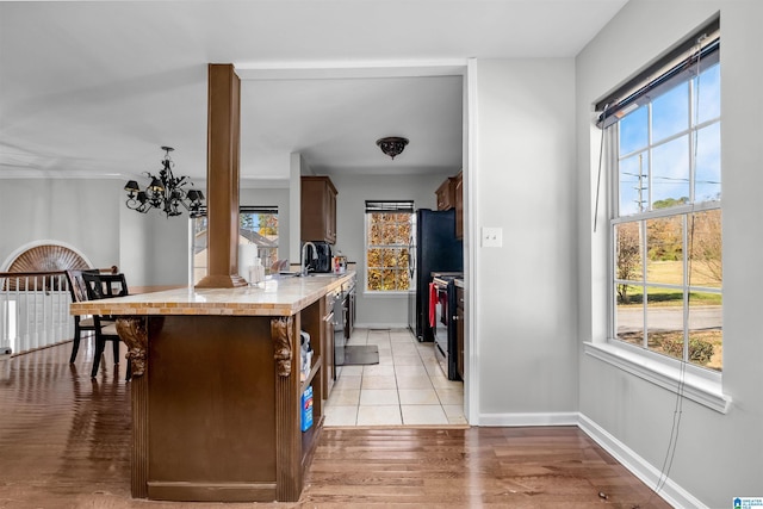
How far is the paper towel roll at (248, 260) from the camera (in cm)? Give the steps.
Edges: (250, 243), (248, 282)
Real size ≈ 25.8 cm
Size in pixels = √((250 − 248)² + (282 − 243)²) = 39 px
Focal length ≈ 410 px
Distance from the camera = focal length × real size / size in pixels = 410 × 25.8 / 39 = 271.2 cm
